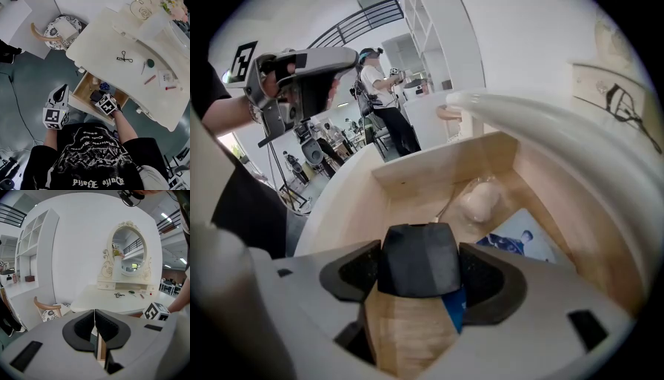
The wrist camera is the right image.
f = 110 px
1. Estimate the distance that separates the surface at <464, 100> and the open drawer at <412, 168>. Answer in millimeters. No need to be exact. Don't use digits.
one hundred thirty-two millimetres
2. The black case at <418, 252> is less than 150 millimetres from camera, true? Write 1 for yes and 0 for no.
1
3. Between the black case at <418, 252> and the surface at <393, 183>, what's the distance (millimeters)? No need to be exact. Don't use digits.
one hundred thirty-five millimetres
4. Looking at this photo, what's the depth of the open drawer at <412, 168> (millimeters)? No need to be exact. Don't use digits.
one hundred seventy-four millimetres
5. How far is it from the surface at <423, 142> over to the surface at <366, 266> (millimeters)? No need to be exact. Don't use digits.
nine hundred twenty-nine millimetres
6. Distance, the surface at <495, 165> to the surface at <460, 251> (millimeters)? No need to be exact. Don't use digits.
one hundred sixty millimetres
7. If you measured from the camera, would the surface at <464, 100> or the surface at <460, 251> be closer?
the surface at <460, 251>
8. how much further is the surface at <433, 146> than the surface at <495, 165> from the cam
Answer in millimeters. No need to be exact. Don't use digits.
seven hundred seventeen millimetres
